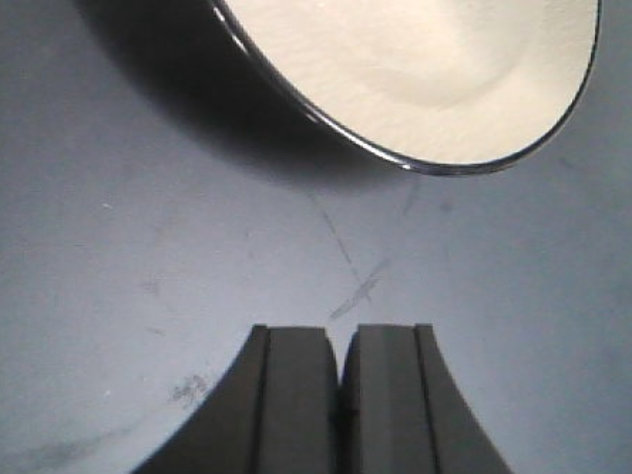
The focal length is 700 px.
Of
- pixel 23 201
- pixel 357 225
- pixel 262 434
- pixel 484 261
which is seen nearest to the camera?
pixel 262 434

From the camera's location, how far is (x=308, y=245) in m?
0.29

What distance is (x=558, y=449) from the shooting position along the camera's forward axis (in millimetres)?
352

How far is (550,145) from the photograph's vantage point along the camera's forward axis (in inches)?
15.06

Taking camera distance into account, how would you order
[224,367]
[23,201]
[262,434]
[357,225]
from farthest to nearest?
[357,225] > [224,367] > [23,201] > [262,434]

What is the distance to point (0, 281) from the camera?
0.759ft

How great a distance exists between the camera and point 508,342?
0.35 m

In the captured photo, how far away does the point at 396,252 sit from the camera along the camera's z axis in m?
0.32

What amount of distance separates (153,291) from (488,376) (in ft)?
0.55

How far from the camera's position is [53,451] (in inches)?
9.19

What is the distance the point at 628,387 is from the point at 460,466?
0.35m

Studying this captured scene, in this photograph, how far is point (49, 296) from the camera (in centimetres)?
23.8

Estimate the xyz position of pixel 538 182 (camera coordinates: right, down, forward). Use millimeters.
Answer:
(120, -29, 374)

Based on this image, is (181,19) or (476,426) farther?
(181,19)

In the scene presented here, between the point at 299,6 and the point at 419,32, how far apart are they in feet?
0.21

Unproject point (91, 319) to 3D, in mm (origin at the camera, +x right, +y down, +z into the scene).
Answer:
(-76, 28, 244)

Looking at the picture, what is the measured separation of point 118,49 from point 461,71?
13.8cm

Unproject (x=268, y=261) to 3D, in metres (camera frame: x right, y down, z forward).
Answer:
(-0.019, 0.010, 0.282)

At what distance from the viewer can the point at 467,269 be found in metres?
0.34

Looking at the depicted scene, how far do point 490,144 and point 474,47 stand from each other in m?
0.05

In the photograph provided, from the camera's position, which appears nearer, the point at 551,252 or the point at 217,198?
the point at 217,198

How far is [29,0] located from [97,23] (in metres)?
0.02

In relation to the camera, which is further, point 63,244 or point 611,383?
point 611,383
